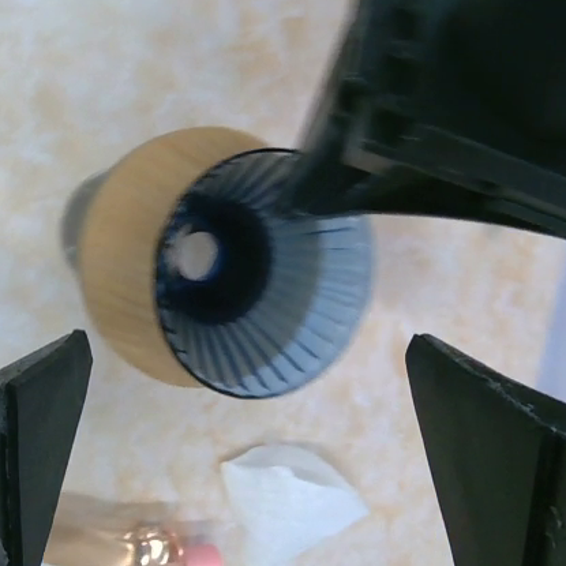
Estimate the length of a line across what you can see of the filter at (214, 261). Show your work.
True size ~ 12.0 cm
Edges: (87, 214), (360, 315)
Size in the image = sqrt((360 - 87)**2 + (315 - 214)**2) = 291 px
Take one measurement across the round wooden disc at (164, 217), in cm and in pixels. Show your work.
True size ~ 10.4 cm
Edges: (126, 359), (188, 129)
Size in the image = sqrt((188 - 126)**2 + (359 - 129)**2) = 238 px
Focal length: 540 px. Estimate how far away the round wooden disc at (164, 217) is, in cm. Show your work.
Depth = focal length * true size / size in the image = 540 * 10.4 / 238 = 23.6 cm
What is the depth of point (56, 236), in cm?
34.3
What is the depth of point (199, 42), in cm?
38.4
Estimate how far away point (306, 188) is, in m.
0.205
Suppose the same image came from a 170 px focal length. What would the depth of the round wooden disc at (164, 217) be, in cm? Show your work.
Depth = focal length * true size / size in the image = 170 * 10.4 / 238 = 7.4 cm
